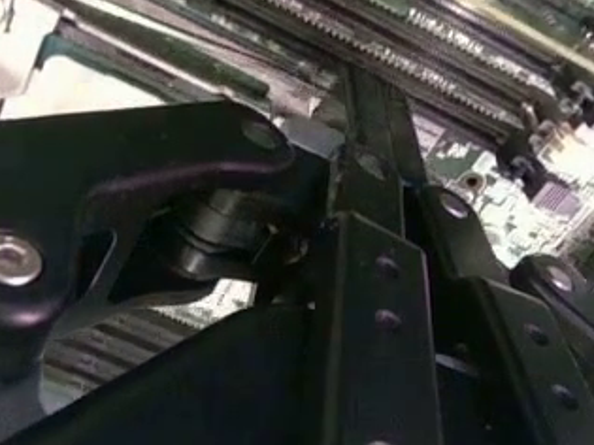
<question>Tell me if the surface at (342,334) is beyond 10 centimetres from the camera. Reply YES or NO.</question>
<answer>NO</answer>
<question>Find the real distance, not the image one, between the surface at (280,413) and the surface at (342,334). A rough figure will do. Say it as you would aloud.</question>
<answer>one centimetre</answer>
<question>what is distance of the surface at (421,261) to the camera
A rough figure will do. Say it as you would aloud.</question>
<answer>ten centimetres</answer>
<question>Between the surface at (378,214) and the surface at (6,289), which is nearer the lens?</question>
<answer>the surface at (6,289)</answer>
